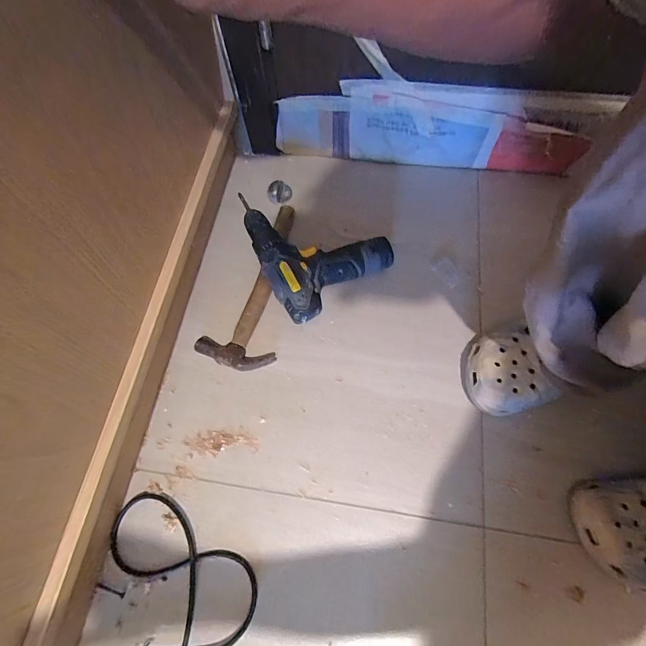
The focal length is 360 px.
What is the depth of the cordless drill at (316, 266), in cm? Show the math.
Edge pixels: (238, 193), (319, 314)
Actual size ≈ 23.1 cm
Size in pixels = sqrt((319 - 238)^2 + (314 - 193)^2) = 146 px
Depth = focal length * actual size / size in pixels = 360 * 23.1 / 146 = 57.0 cm
